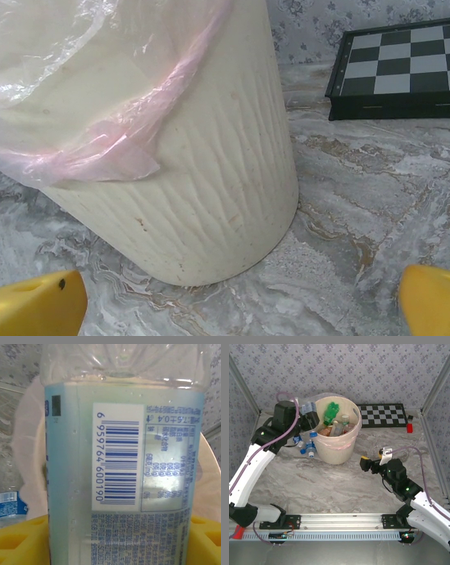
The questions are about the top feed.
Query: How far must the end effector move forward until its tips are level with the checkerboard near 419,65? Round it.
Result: ~14 inches.
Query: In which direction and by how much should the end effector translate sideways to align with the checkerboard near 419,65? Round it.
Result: Right by 9 inches.
